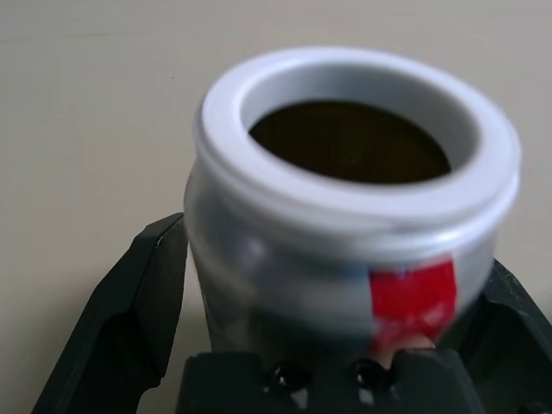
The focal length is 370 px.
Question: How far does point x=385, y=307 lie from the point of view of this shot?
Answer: 3 in.

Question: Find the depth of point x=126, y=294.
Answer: 3 in.

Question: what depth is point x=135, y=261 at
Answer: 3 in.

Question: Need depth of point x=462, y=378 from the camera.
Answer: 2 in.

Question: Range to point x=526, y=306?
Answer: 3 in.

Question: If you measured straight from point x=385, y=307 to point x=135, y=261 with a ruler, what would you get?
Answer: 2 in.

